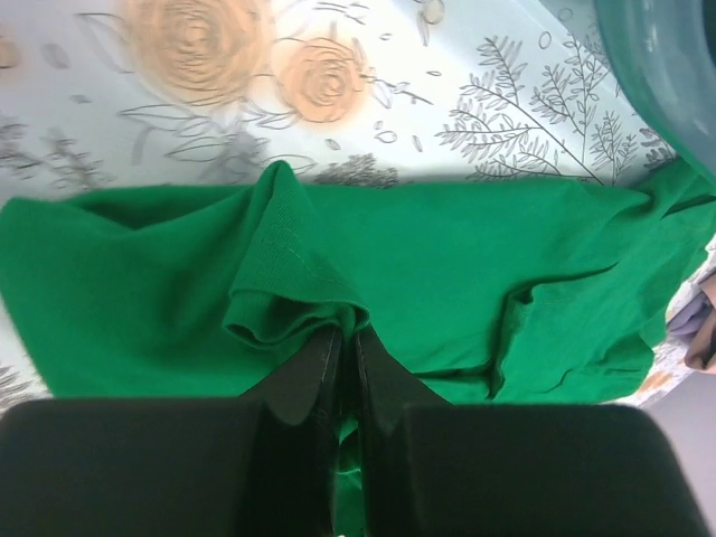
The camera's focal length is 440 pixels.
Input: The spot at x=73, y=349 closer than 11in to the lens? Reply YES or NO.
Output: YES
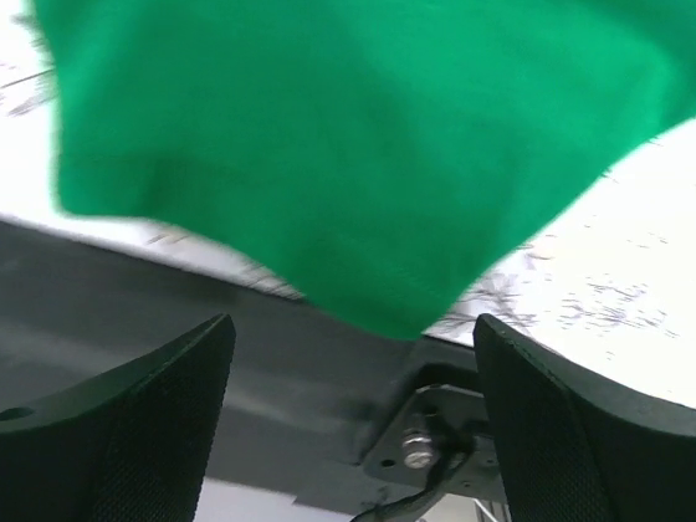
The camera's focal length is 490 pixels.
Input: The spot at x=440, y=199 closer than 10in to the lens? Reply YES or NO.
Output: YES
